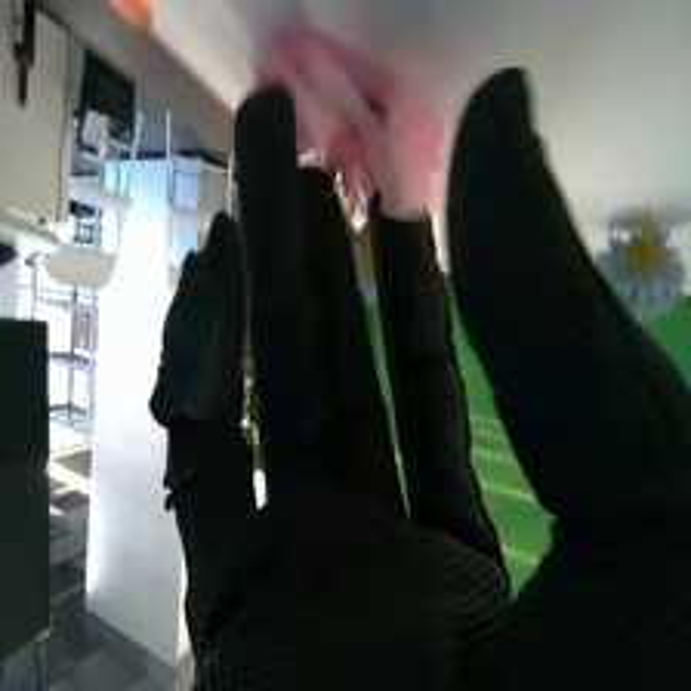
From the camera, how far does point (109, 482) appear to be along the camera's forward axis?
9.308 feet

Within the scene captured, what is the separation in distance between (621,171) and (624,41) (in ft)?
0.216

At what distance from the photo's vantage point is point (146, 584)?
2.735m

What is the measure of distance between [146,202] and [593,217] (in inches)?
123.55

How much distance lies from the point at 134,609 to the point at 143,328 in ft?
4.165

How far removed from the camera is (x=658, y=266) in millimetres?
175

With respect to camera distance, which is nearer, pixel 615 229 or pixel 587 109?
pixel 587 109

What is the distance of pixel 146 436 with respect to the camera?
273.5cm

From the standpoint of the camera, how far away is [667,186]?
14.4 centimetres

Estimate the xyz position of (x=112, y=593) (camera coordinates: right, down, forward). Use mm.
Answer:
(-1931, 1155, 2824)

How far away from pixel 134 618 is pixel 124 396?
100.5cm

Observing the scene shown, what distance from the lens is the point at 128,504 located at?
2783 millimetres

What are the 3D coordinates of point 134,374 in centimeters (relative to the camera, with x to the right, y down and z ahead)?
(-171.4, 14.3, 276.5)

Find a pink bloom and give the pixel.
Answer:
(347, 94)

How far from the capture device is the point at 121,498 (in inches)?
110.23

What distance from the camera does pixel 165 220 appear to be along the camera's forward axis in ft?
8.815
